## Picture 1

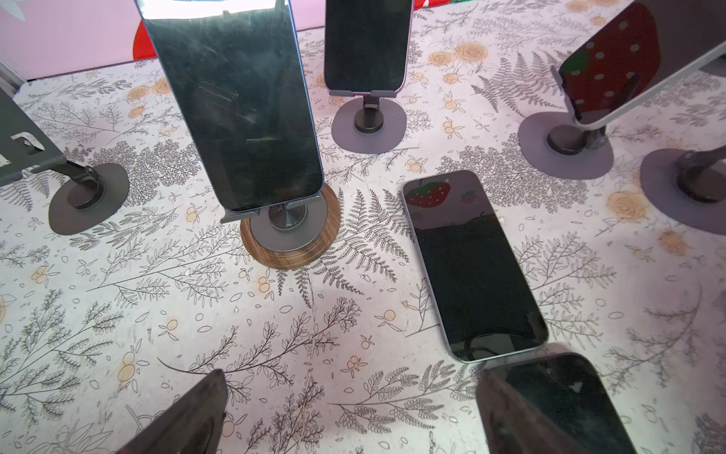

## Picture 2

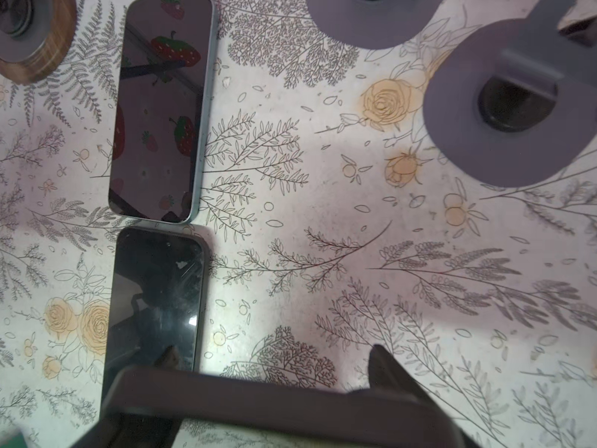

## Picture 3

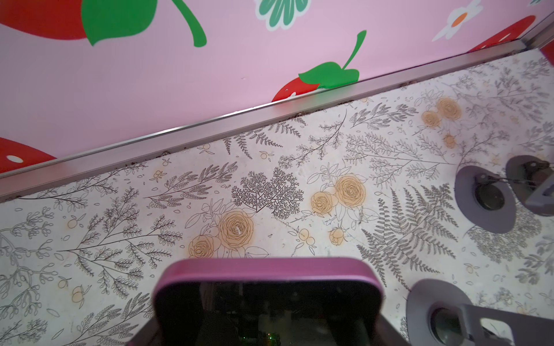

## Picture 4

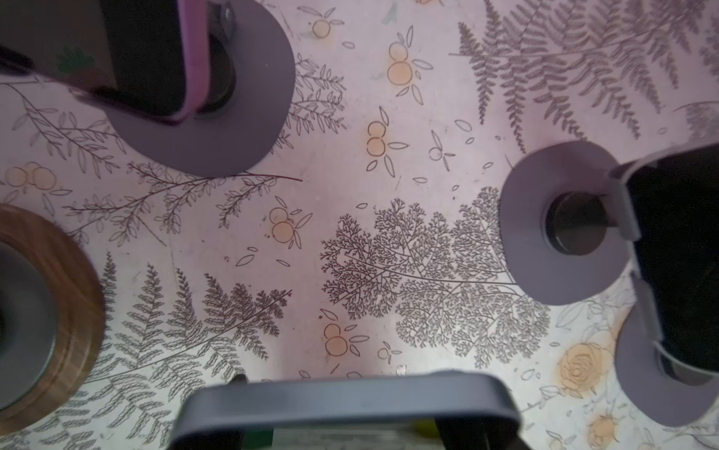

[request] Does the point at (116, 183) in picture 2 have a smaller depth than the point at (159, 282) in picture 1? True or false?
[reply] True
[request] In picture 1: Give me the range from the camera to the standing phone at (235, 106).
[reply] 0.145m
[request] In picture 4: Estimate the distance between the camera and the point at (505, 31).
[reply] 0.148m
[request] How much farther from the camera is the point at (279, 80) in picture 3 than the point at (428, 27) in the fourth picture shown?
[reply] 0.120m
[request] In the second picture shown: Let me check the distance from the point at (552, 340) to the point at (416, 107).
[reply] 0.138m
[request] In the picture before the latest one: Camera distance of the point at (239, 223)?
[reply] 0.222m
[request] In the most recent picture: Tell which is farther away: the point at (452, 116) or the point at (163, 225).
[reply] The point at (452, 116)
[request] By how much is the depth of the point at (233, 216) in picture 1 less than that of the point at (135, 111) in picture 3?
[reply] 0.056m
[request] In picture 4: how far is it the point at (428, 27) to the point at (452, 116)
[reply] 0.043m
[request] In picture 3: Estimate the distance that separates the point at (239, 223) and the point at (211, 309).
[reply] 0.157m
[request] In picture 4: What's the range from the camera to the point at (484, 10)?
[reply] 0.146m
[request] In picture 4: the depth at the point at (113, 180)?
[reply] 0.116m
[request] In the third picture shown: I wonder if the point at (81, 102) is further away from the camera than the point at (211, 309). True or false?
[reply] True
